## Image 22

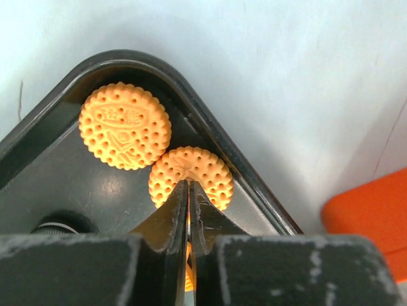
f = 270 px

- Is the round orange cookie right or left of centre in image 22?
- left
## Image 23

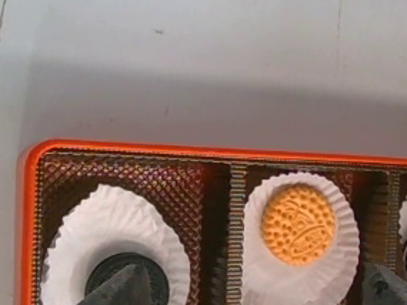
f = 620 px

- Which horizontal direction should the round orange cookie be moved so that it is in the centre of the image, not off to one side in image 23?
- left
